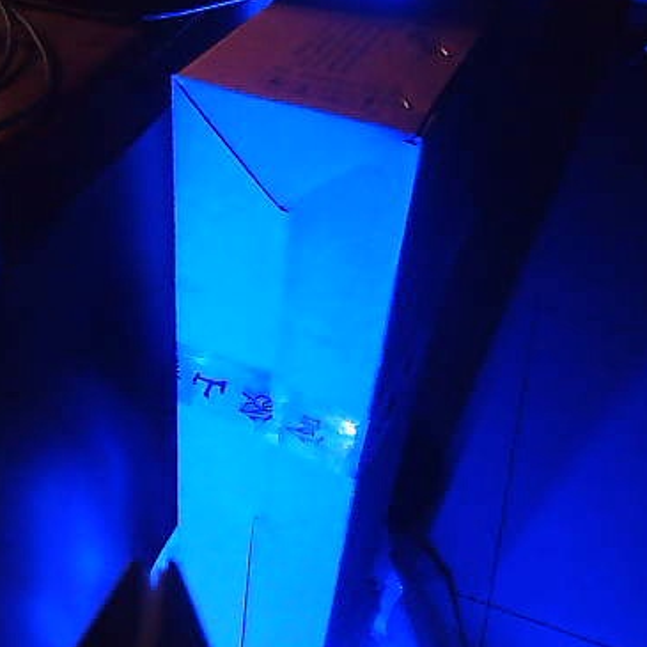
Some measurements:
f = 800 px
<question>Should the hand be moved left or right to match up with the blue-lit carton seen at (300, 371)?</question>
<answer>right</answer>
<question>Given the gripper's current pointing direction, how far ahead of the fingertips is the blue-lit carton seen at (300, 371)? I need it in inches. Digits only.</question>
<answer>10.6</answer>
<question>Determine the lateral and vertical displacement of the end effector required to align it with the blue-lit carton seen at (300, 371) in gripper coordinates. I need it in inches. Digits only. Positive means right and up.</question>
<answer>1.6, -7.4</answer>
